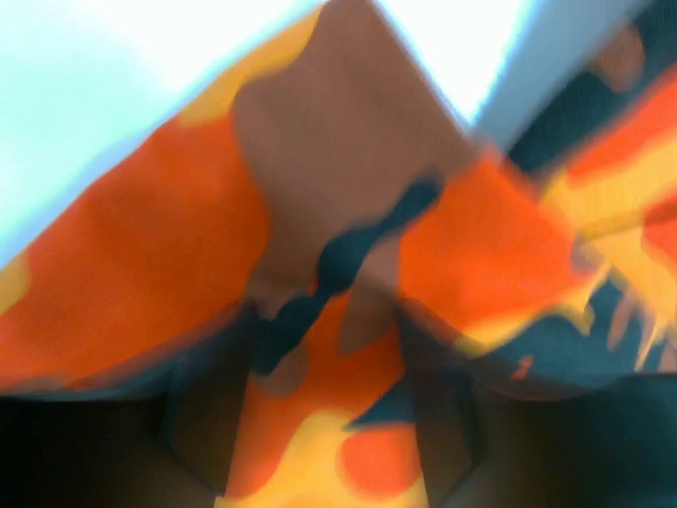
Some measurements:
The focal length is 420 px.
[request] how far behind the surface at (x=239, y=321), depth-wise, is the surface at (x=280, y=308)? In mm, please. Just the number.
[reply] 27
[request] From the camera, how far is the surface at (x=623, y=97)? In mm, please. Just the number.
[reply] 140
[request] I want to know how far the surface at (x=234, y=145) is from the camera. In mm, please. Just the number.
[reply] 139
